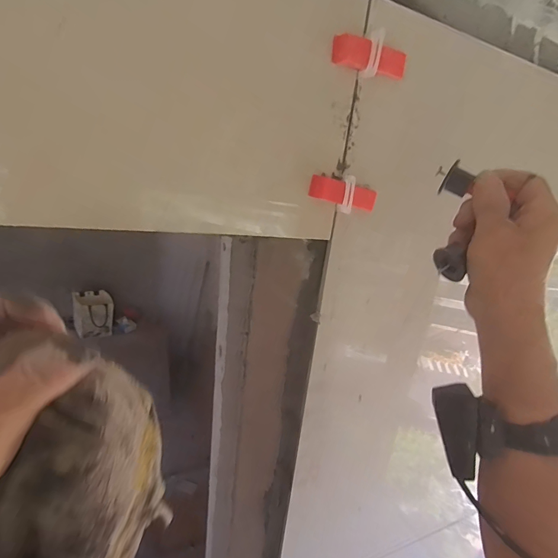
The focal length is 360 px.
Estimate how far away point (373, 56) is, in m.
0.308
